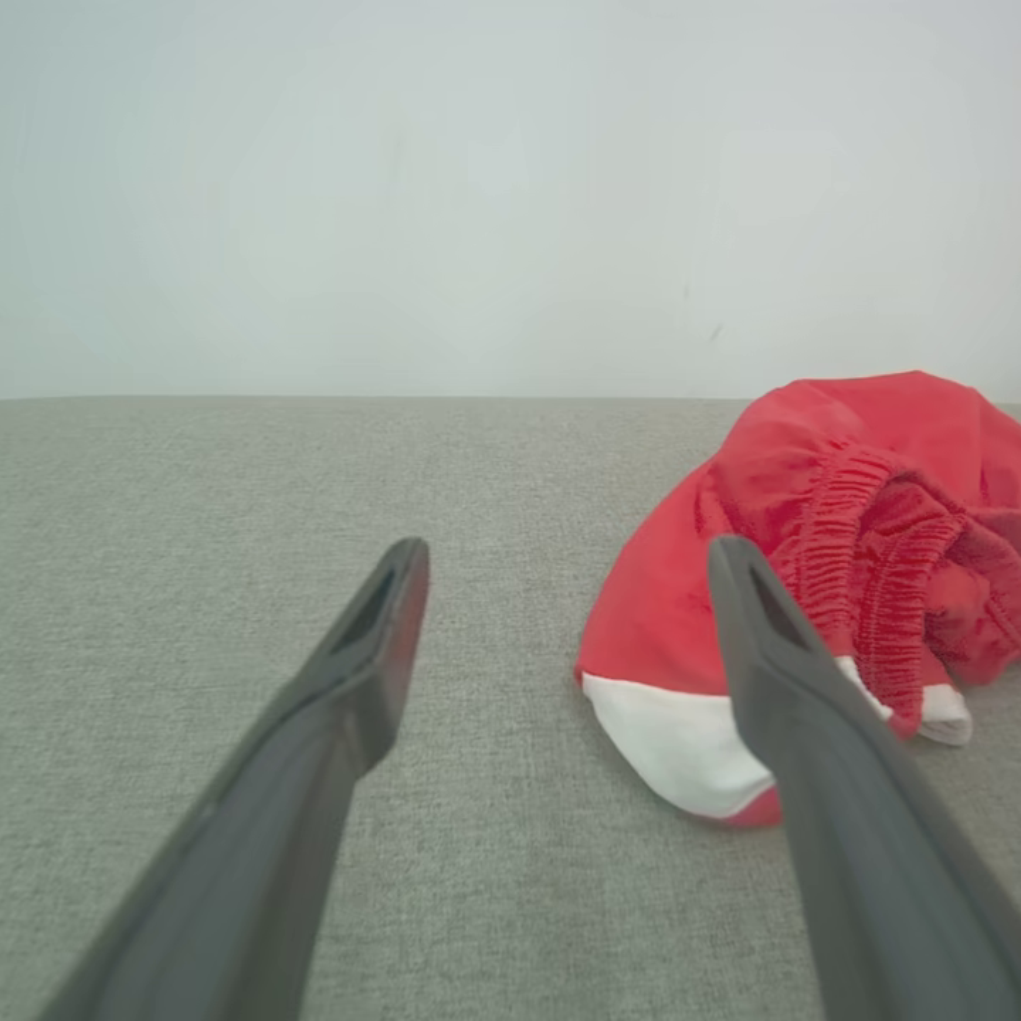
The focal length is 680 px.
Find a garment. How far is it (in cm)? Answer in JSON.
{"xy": [972, 453], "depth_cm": 29.3}
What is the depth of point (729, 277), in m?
0.590
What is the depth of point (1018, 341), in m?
0.661
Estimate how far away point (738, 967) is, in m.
0.166
